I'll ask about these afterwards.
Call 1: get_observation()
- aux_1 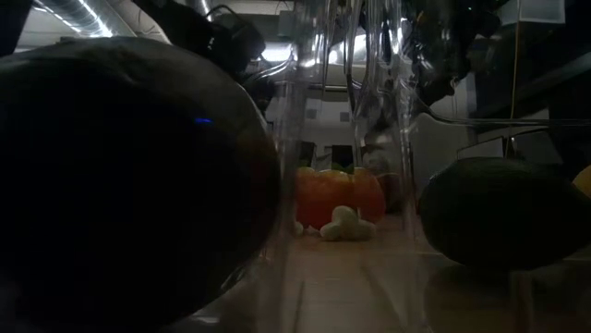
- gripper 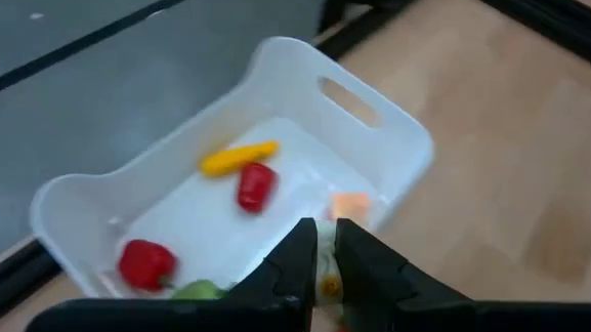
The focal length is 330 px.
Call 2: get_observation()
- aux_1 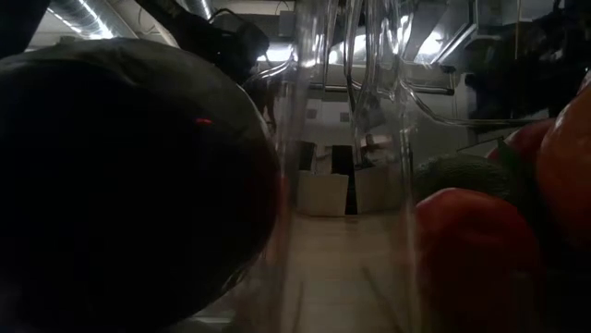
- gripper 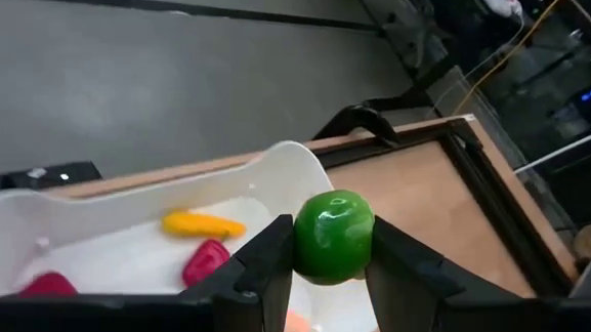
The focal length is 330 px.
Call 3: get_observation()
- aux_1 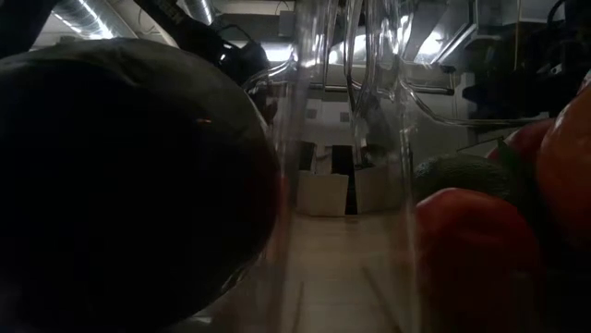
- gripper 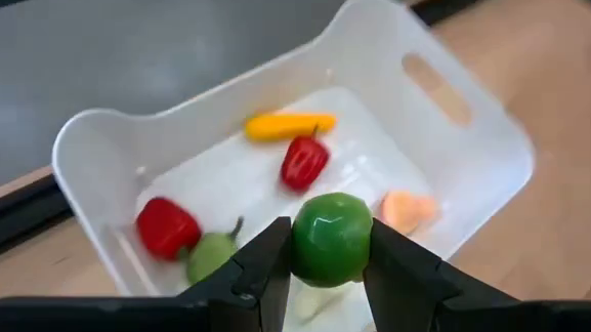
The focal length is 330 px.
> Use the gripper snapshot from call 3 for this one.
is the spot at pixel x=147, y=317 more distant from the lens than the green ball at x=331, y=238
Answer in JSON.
{"answer": false}
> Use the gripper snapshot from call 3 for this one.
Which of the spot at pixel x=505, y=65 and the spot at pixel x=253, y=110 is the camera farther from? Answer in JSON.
{"answer": "spot at pixel x=505, y=65"}
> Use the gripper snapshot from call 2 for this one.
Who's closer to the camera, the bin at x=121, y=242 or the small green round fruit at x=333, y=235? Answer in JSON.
{"answer": "small green round fruit"}
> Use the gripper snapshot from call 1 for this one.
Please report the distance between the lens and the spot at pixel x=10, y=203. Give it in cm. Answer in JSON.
{"answer_cm": 104}
